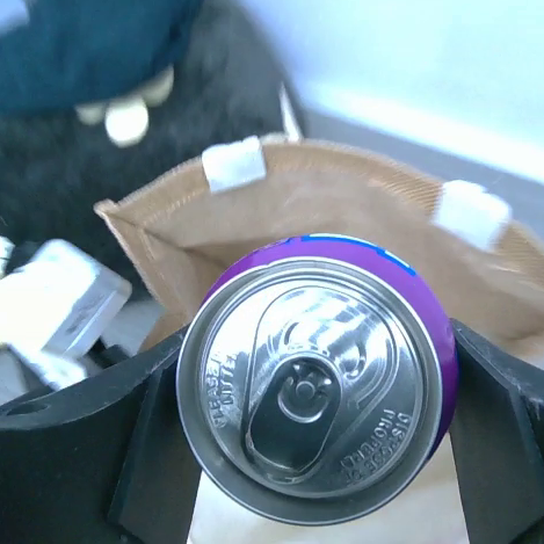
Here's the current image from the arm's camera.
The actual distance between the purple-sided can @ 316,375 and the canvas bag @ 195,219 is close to 23.1 cm.
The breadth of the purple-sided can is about 5.8 cm.
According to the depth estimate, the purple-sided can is 9.5 cm from the camera.
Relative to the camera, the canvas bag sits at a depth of 30.1 cm.
